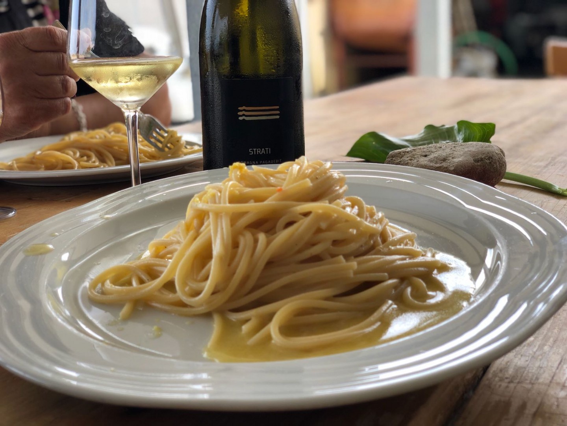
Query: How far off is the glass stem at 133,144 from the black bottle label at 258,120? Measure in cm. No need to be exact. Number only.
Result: 10
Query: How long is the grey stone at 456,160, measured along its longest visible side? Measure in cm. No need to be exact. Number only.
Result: 10
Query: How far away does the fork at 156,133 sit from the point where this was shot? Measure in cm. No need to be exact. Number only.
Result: 92
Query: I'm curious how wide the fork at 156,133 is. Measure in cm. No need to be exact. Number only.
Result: 2
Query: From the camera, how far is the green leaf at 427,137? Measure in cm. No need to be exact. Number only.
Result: 89
